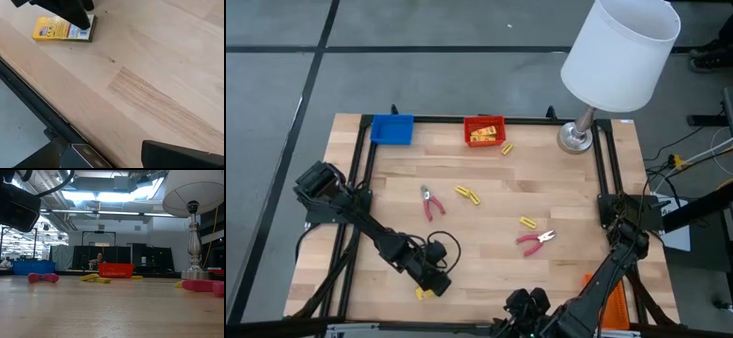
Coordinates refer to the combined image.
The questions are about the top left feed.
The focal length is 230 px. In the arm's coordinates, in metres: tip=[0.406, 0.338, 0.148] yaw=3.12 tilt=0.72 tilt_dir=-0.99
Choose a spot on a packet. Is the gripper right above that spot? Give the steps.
Packet: pixel (52, 29)
Spot straight below the gripper: (156, 157)
Error right in the picture ≈ -0.137 m
Error up in the picture ≈ 0.188 m
Picture right, in the arm's axes = (cos(yaw), sin(yaw)) = (cos(3.12), sin(3.12)) = (-1.000, 0.022)
Picture up, in the arm's axes = (-sin(yaw), cos(yaw)) = (-0.022, -1.000)
Move = error right · picture right + error up · picture up = -0.137 · (-1.000, 0.022) + 0.188 · (-0.022, -1.000) = (0.133, -0.191) m
New position = tip + move = (0.406, 0.338) + (0.133, -0.191) = (0.539, 0.147) m
Distance to move = √(0.133² + (-0.191)²) = 0.233 m
Lined up (within 0.02 m)? 0.233 ≥ 0.02, so no
